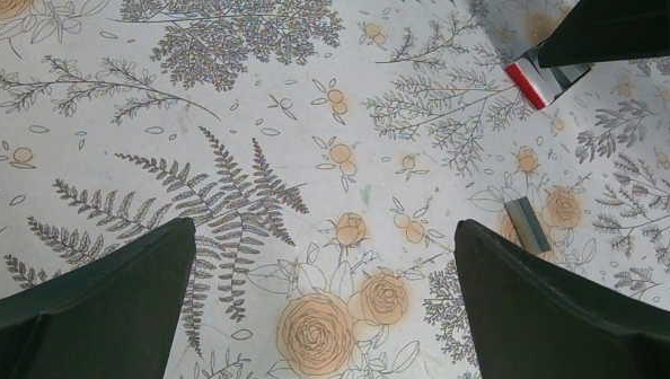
- Give me the range from the camera to the spot at [87, 32]. Roughly is fine.
- 25cm.
- Of the spot at [423, 378] and the spot at [510, 218], which sits deeper in the scene?
- The spot at [510, 218].
- For this photo, is the spot at [557, 70] or the spot at [412, 310] closer to the camera?
- The spot at [412, 310].
- Report the depth value at the spot at [453, 176]. Roughly is fine.
- 30cm.
- Depth to the spot at [352, 168], please. Roughly is fine.
- 27cm.
